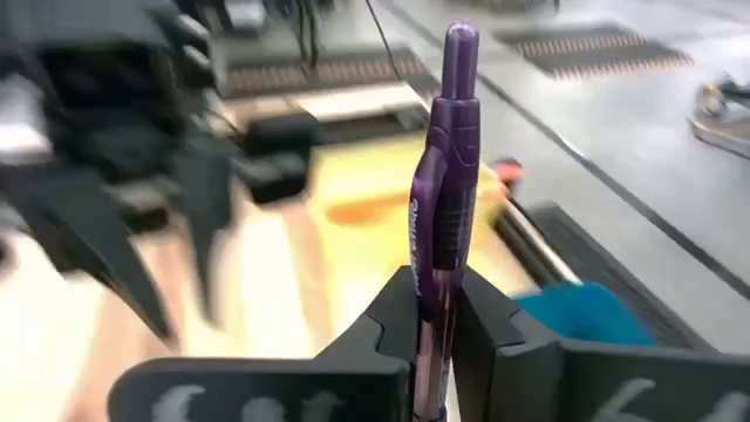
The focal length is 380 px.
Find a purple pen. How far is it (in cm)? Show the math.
Location: (447, 176)
Edge pixels: (409, 218), (471, 226)
Size in the image = sqrt((471 - 409)^2 + (226 - 218)^2) = 63 px
Actual size ≈ 1.4 cm
Depth = focal length * actual size / size in the image = 380 * 1.4 / 63 = 8.4 cm
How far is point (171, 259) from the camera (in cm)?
38.2
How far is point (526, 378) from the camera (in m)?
0.054
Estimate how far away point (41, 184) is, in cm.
14.9
